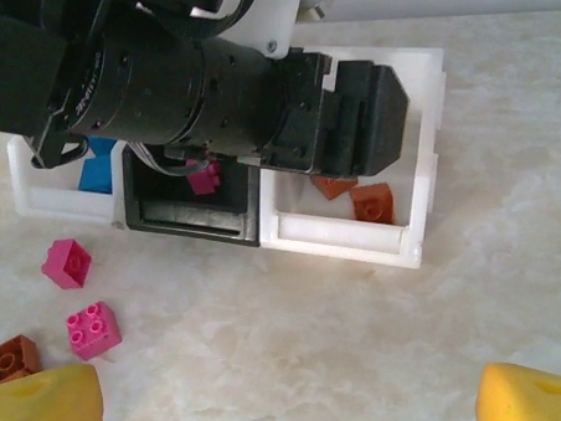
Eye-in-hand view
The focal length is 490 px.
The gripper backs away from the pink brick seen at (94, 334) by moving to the right.
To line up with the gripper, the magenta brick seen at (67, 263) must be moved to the right in this image.
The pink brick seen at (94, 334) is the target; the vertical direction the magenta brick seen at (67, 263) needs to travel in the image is down.
